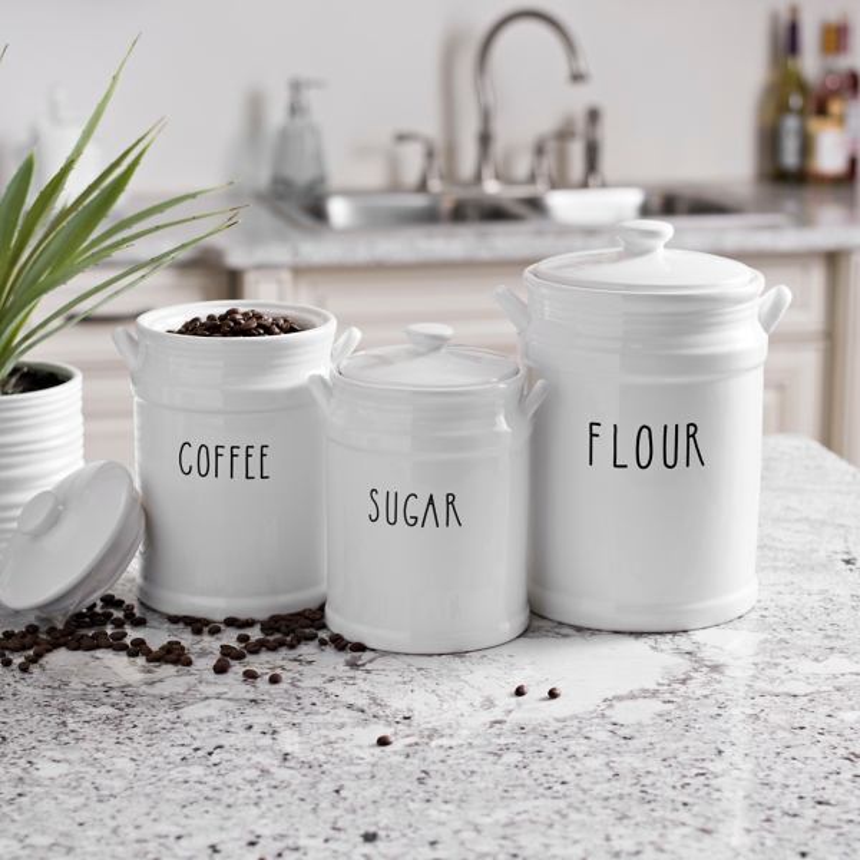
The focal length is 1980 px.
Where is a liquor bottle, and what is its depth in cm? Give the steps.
Pixel: (790, 109)
Edge pixels: (789, 181), (793, 6)
Size in the image = √((793 − 789)² + (181 − 6)²) = 175 px
Real size ≈ 28.5 cm
Distance = focal length × real size ÷ size in the image = 1980 × 28.5 ÷ 175 = 322.5 cm
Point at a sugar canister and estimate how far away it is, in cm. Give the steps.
Pixel: (426, 493)
Edge pixels: (426, 324), (426, 651)
Size in the image = 651 − 324 = 327 px
Real size ≈ 22.2 cm
Distance = focal length × real size ÷ size in the image = 1980 × 22.2 ÷ 327 = 134.4 cm
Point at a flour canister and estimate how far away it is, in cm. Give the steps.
Pixel: (644, 433)
Edge pixels: (644, 628), (647, 221)
Size in the image = √((647 − 644)² + (628 − 221)²) = 407 px
Real size ≈ 28.3 cm
Distance = focal length × real size ÷ size in the image = 1980 × 28.3 ÷ 407 = 137.7 cm
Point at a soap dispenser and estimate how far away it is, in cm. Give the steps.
Pixel: (298, 151)
Edge pixels: (297, 202), (301, 78)
Size in the image = √((301 − 297)² + (202 − 78)²) = 124 px
Real size ≈ 19.0 cm
Distance = focal length × real size ÷ size in the image = 1980 × 19.0 ÷ 124 = 303.4 cm
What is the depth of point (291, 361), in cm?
139.6
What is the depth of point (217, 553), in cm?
141.2
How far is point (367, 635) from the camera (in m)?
1.364
